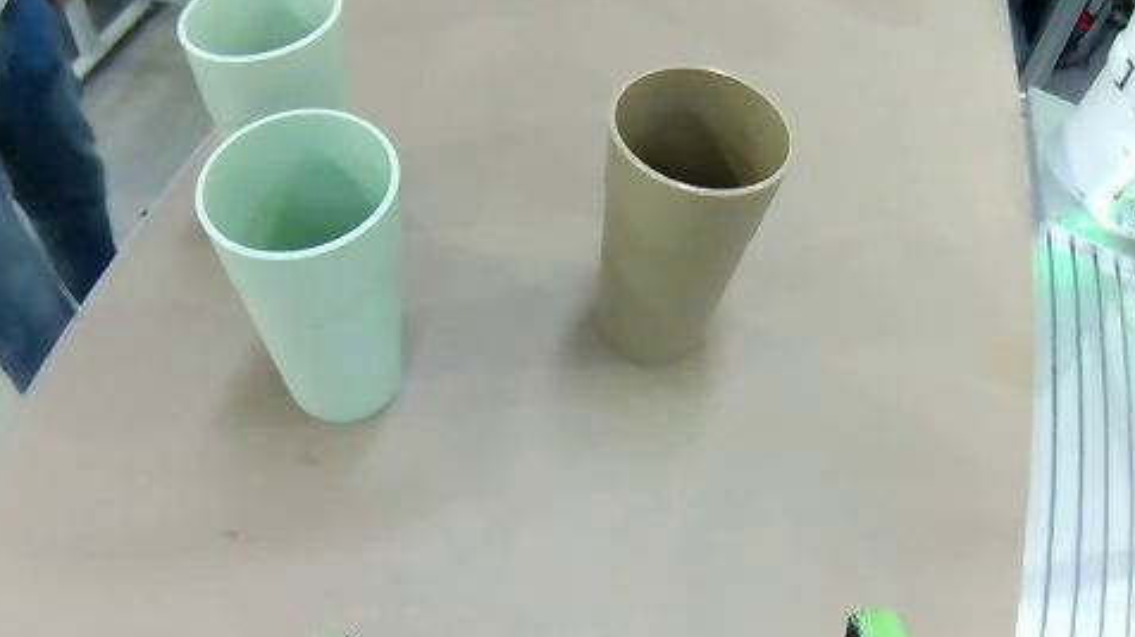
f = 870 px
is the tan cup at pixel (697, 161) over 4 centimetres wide yes
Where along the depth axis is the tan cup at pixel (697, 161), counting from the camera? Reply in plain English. It's 44.6 centimetres away.
